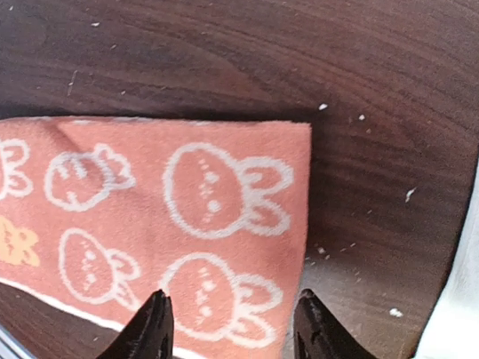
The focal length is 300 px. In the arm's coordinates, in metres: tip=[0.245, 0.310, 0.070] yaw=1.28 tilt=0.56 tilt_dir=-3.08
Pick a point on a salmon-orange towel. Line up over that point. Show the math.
Salmon-orange towel: at (91, 212)
Going straight down, the gripper lands at: (252, 268)
Error right in the image ≈ -0.090 m
Error up in the image ≈ 0.023 m
Image right, in the arm's axes = (cos(yaw), sin(yaw)) = (cos(1.28), sin(1.28)) = (0.287, 0.958)
Image up, in the arm's axes = (-sin(yaw), cos(yaw)) = (-0.958, 0.287)
Move = error right × image right + error up × image up = -0.090 × (0.287, 0.958) + 0.023 × (-0.958, 0.287) = (-0.048, -0.080) m
Target = tip + move = (0.245, 0.310) + (-0.048, -0.080) = (0.197, 0.230) m
Length of the move = √((-0.048)² + (-0.080)²) = 0.093 m
Lined up before the move (within 0.02 m)? 0.093 ≥ 0.02, so no
